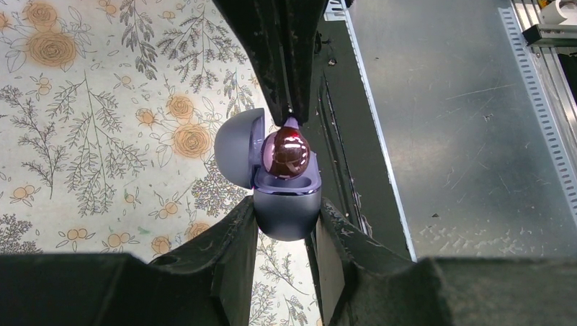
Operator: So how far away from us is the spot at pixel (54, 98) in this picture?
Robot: 317 mm
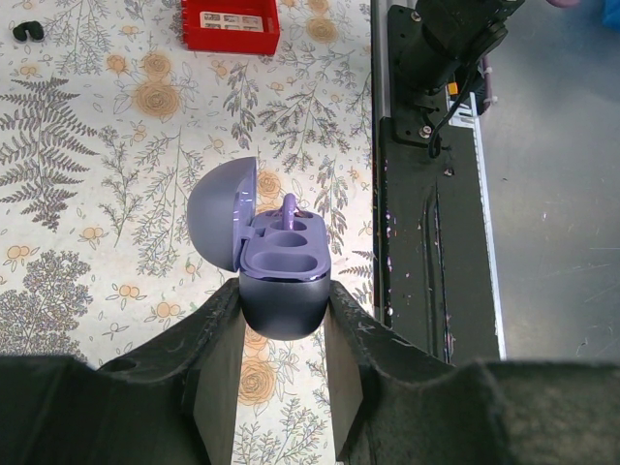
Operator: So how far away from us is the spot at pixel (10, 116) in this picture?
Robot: 368 mm
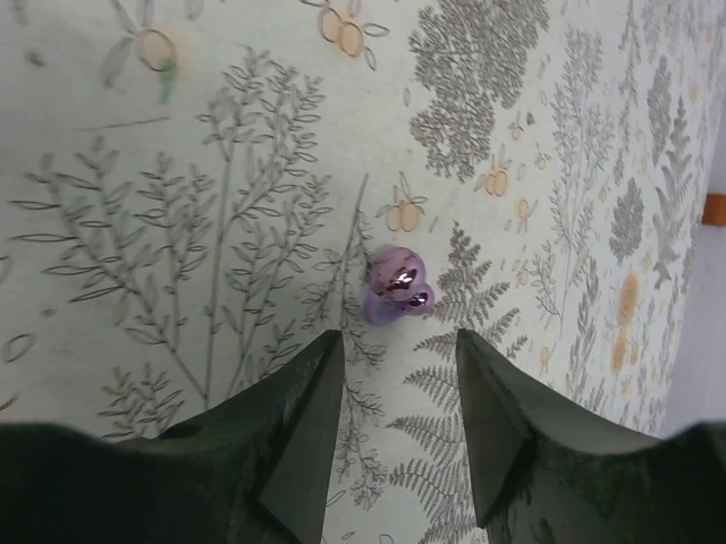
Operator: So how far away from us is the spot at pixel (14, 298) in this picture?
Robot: 102 mm
